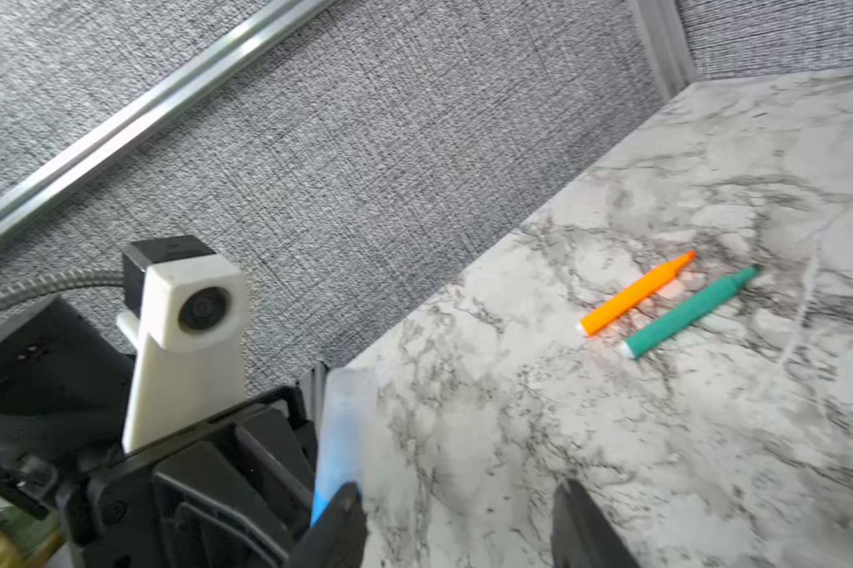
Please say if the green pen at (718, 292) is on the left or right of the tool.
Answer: right
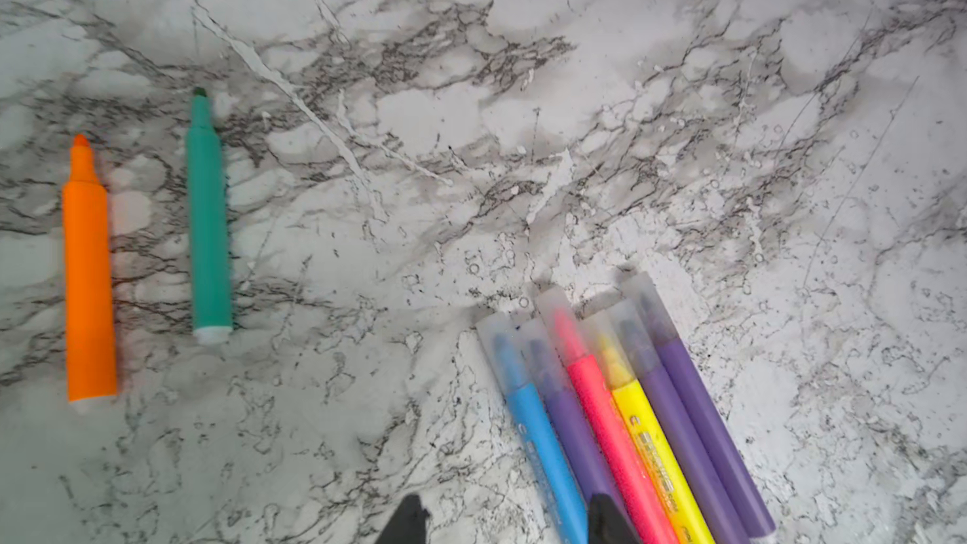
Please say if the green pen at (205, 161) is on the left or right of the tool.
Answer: left
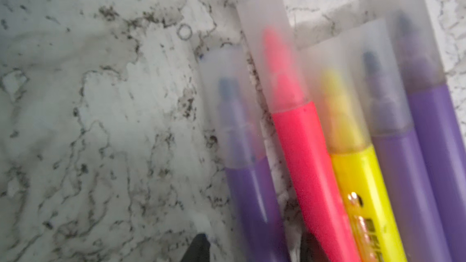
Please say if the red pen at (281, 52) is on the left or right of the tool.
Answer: right
